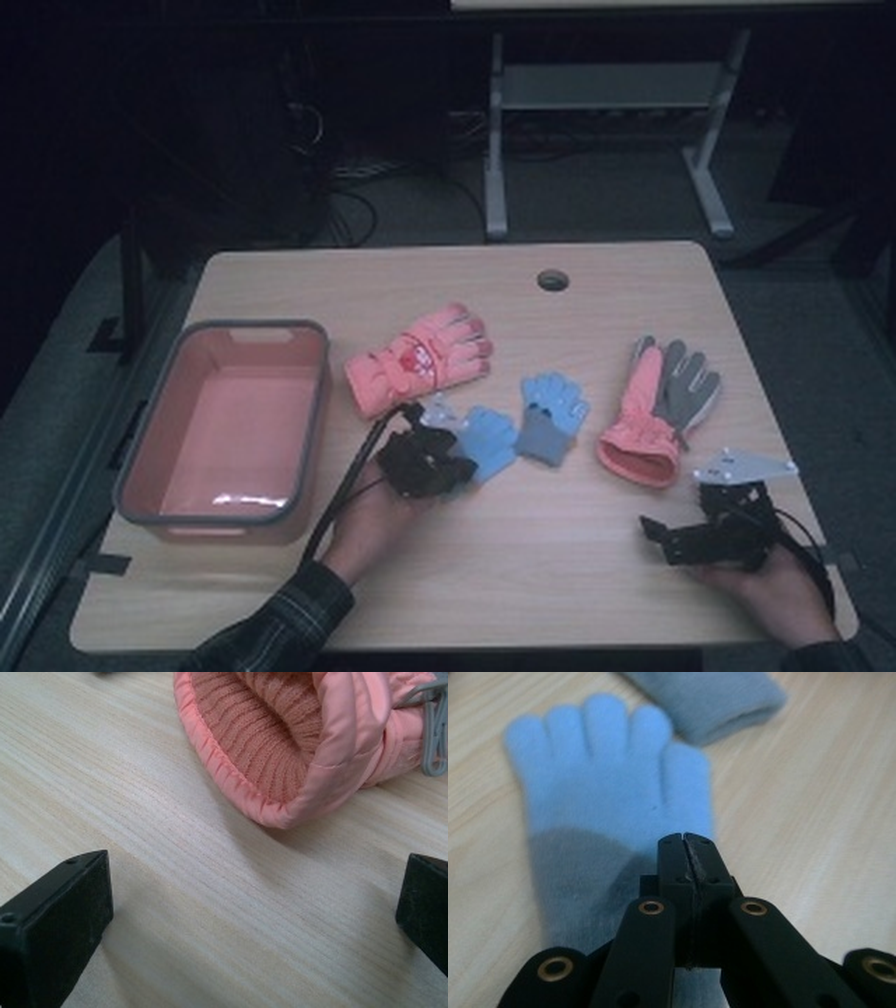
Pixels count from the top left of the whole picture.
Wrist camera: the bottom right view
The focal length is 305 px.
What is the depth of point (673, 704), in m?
0.14
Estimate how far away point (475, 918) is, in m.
0.11
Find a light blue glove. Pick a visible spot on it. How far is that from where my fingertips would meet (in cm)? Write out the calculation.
Where the fingertips would meet: pixel (682, 860), depth ≈ 11.4 cm
Light blue glove: pixel (603, 776), depth ≈ 11.4 cm
Forward = object depth − fingertip depth = 11.4 − 11.4 = 0.0 cm
Right of the fingertips ≈ -2.9 cm
Down from the fingertips ≈ -3.1 cm
Total distance = √(forward² + right² + down²) = √(0.0² + (-2.9)² + (-3.1)²) = 4.2 cm
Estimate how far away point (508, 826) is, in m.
0.12
